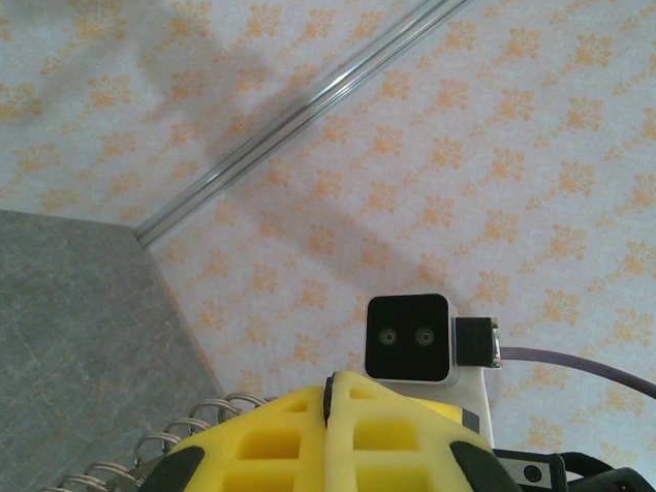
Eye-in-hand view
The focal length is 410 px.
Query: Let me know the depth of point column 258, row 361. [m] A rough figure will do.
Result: about 0.71 m
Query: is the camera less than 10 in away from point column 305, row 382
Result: no
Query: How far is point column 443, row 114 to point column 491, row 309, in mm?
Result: about 314 mm
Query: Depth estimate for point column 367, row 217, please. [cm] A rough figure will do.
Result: about 67 cm
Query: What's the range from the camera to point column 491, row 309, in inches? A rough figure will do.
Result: about 24 in
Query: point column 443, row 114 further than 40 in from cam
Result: no
